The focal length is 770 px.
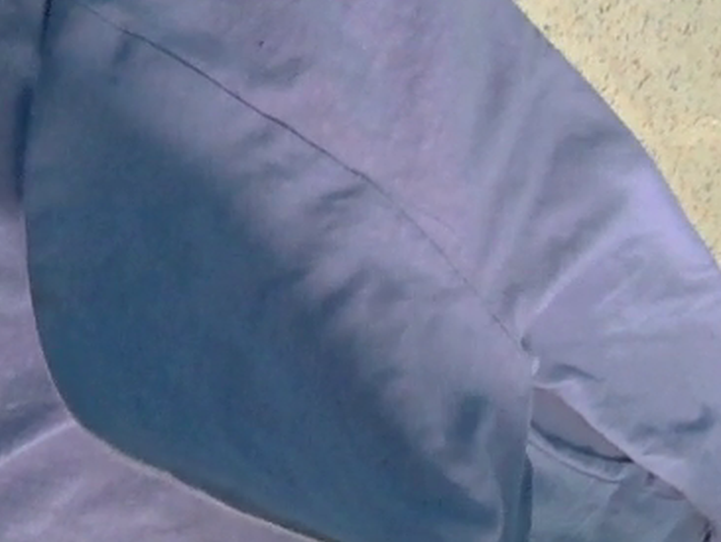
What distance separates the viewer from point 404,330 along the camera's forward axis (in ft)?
0.832

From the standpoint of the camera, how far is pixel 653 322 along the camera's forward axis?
388 millimetres

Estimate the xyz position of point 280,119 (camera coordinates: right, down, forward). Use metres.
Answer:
(-0.022, -0.042, 0.217)

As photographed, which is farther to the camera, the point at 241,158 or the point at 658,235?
the point at 658,235

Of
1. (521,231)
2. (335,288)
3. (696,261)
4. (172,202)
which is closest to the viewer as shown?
(172,202)

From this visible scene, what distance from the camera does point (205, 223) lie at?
0.687 ft

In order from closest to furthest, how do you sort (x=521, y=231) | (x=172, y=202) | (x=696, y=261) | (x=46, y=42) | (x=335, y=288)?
(x=46, y=42) < (x=172, y=202) < (x=335, y=288) < (x=521, y=231) < (x=696, y=261)

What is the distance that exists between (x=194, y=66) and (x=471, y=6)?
0.106 meters

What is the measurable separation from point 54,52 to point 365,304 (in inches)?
4.45

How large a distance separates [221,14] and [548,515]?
281 mm

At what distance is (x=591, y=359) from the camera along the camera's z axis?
14.16 inches

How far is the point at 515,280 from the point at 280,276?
0.111m

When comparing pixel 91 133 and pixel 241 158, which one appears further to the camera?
pixel 241 158

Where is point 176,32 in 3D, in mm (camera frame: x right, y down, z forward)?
(-46, -59, 194)

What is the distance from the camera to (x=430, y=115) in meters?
0.252

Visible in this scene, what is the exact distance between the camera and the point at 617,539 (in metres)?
0.414

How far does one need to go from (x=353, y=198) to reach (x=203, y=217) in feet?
0.163

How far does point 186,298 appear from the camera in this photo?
0.694 ft

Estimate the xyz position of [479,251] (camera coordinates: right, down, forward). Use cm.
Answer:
(4.3, -0.7, 28.0)

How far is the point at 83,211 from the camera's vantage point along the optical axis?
187mm

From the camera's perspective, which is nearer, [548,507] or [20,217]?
[20,217]

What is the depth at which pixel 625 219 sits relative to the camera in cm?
33.8

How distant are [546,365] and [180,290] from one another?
0.186 metres
